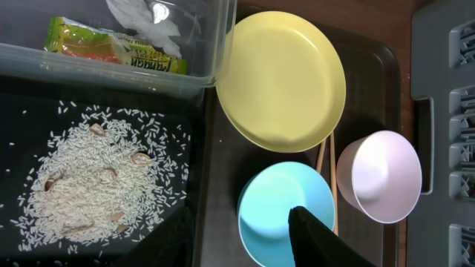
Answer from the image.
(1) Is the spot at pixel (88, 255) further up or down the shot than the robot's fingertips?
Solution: In the shot, the spot at pixel (88, 255) appears further down.
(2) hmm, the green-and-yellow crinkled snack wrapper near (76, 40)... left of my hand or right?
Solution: In the photo, the green-and-yellow crinkled snack wrapper near (76, 40) is found to the left of the gripper.
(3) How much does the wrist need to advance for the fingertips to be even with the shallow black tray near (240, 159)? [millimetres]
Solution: Measured along the approach axis, the fingertips are short of the shallow black tray near (240, 159) by 186 millimetres.
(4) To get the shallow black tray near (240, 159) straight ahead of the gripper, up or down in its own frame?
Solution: For pointing at the shallow black tray near (240, 159), the required vertical shift in the tool frame is down.
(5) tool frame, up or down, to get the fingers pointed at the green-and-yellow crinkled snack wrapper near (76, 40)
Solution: For pointing at the green-and-yellow crinkled snack wrapper near (76, 40), the required vertical shift in the gripper's own frame is up.
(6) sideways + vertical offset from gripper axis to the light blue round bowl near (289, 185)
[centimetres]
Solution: The sideways and vertical offset from the gripper's axis to the light blue round bowl near (289, 185) is 6.7 centimetres right and 12.8 centimetres down.
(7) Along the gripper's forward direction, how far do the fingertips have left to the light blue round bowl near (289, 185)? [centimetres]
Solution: Along the gripper's pointing direction, the light blue round bowl near (289, 185) lies ahead of the fingertips by 18.4 centimetres.
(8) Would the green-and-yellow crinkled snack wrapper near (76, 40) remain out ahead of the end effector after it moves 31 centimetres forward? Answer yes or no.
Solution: no
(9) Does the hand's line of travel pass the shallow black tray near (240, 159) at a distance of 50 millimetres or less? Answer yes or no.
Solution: no
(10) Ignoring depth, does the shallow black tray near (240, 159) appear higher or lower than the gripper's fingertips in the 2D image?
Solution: The shallow black tray near (240, 159) is higher in the 2D image.
